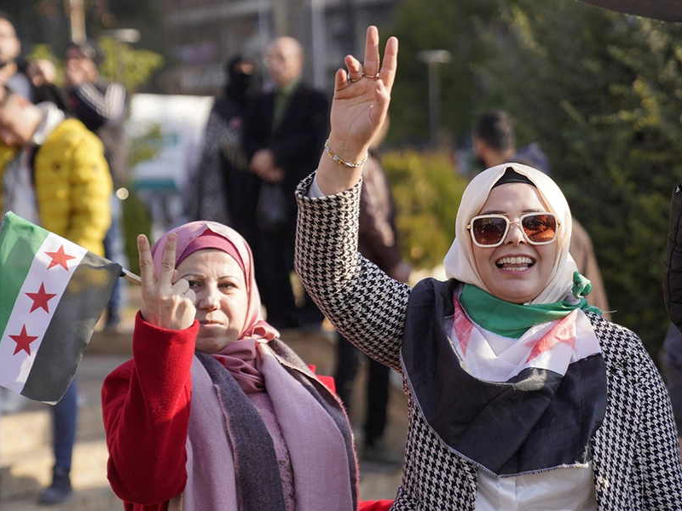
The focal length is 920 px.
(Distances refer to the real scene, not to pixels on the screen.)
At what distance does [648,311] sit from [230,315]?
16.9ft

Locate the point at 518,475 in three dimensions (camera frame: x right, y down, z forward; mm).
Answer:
(441, 546, 2263)

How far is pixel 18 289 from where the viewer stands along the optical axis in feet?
8.81

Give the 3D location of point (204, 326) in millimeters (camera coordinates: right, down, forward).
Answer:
(-395, 205, 2649)

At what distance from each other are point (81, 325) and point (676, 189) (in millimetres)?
1693

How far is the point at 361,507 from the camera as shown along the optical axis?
292cm

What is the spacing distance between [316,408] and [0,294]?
3.24 feet

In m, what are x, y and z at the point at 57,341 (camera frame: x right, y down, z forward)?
(-0.83, 0.25, 2.68)

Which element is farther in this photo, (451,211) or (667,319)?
(451,211)

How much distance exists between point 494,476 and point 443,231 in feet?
33.2

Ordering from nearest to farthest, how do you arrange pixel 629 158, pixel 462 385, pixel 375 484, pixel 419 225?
pixel 462 385
pixel 375 484
pixel 629 158
pixel 419 225

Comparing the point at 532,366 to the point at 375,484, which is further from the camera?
the point at 375,484

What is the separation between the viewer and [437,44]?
32952mm

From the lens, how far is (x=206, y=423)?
2.50m

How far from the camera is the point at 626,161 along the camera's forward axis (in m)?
7.08

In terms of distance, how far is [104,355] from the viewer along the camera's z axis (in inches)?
320

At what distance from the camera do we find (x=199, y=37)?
44513 millimetres

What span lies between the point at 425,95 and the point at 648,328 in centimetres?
2869

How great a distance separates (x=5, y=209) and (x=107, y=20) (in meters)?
31.2

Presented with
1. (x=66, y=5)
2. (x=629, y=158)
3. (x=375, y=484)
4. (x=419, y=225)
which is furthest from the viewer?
(x=66, y=5)

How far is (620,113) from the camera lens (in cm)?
693

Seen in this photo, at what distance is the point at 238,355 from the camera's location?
271cm

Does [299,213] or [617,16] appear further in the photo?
[617,16]
